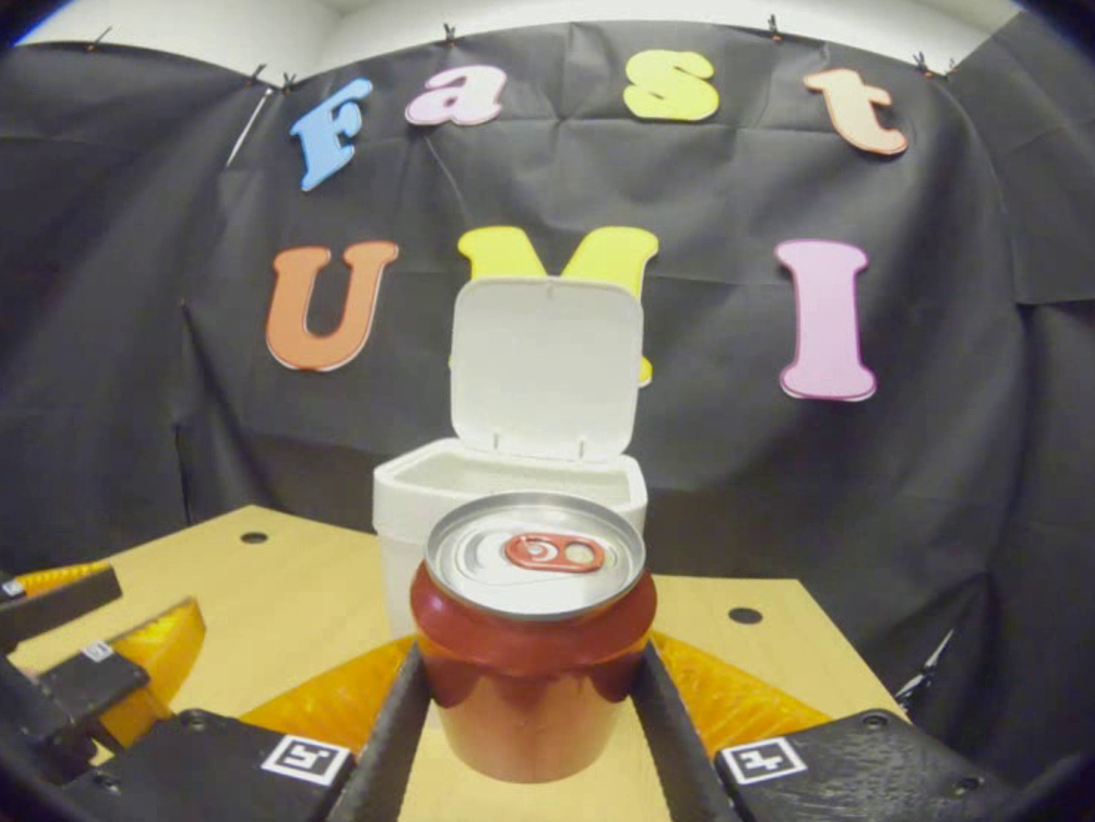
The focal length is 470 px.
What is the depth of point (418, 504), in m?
0.312
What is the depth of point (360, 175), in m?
0.844
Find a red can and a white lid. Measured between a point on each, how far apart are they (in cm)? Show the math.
Red can: pixel (531, 590), depth ≈ 9.7 cm
White lid: pixel (545, 335), depth ≈ 47.0 cm
Gap across the image ≈ 14.9 cm
Depth gap = 47.0 - 9.7 = 37.3 cm
Straight-line distance = √(gap across the image² + depth gap²) = √(14.9² + 37.3²) = 40.2 cm
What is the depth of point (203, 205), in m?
0.838
